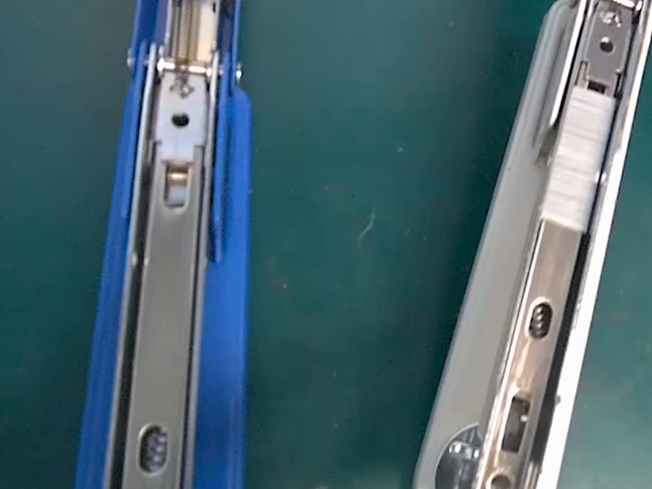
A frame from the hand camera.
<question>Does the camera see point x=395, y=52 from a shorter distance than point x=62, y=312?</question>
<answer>Nope</answer>
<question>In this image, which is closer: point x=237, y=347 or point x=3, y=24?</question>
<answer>Point x=237, y=347 is closest.</answer>
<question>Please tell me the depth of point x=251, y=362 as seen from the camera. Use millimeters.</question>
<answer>168 mm.</answer>
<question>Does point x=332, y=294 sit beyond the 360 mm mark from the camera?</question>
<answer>Nope</answer>
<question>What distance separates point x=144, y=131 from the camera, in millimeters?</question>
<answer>Close to 153 mm.</answer>
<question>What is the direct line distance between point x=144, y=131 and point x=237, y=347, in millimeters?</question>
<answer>It comes to 52 mm.</answer>
